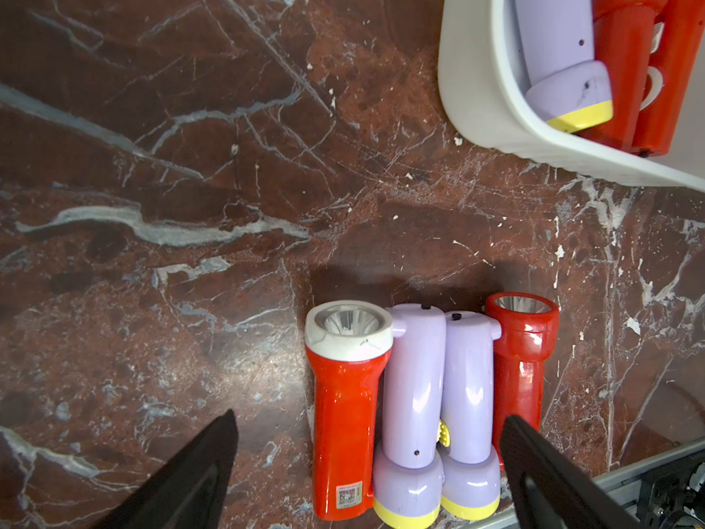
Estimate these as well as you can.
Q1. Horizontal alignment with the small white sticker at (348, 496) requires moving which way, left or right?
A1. left

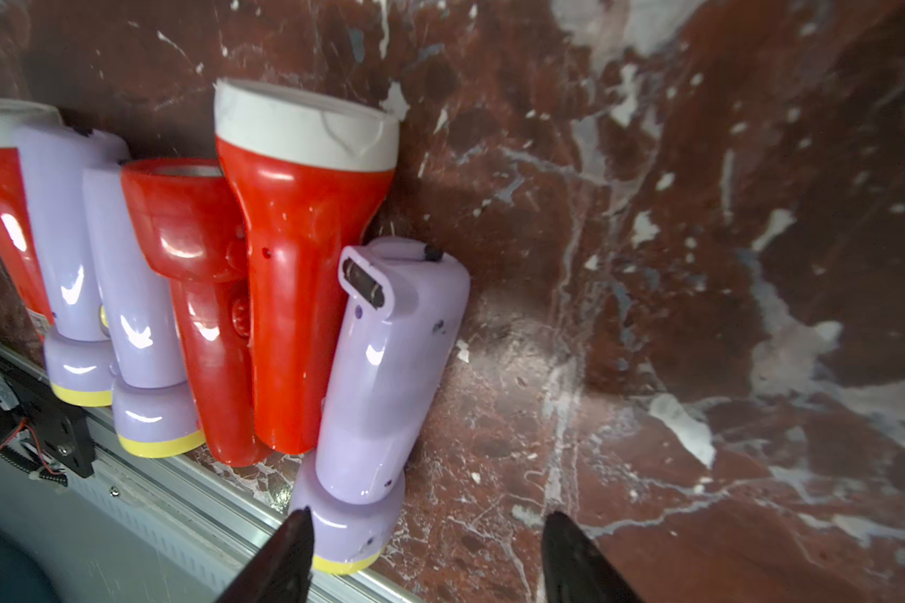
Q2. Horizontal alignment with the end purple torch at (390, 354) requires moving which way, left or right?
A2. left

